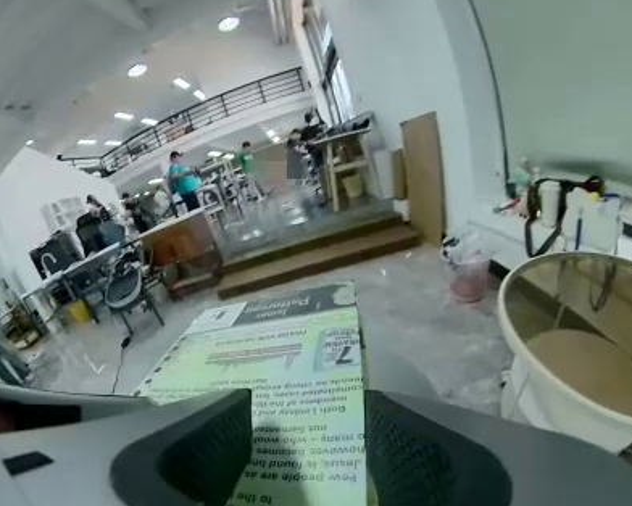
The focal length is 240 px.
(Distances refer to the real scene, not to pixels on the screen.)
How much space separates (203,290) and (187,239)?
0.551 meters

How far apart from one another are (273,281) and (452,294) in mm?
1364

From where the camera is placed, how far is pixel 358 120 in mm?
2435

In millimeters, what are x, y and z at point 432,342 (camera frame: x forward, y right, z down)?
(1017, 545, 407)

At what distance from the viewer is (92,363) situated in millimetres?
1528

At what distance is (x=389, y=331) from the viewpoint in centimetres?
117.5

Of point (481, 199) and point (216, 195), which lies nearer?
point (481, 199)

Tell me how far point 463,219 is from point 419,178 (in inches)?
23.94

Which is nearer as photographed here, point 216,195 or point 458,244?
point 458,244

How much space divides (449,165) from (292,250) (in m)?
1.482

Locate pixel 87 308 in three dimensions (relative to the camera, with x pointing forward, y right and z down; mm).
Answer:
(2552, -3213, 731)

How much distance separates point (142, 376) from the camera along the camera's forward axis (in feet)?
4.107

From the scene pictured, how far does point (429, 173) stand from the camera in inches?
69.50

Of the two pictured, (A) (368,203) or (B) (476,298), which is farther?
(A) (368,203)

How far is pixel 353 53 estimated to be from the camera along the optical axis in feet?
8.070

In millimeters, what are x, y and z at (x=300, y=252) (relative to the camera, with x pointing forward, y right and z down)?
(2284, -145, -9)

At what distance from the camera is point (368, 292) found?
155.4 cm

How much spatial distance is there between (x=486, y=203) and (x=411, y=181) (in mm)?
892

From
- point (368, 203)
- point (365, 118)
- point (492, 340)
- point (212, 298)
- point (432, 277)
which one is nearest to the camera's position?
point (492, 340)

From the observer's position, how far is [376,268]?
5.983 ft

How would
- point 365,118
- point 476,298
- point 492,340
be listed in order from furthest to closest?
point 365,118 > point 476,298 > point 492,340

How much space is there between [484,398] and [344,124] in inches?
104.79

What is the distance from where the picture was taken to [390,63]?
1.760m
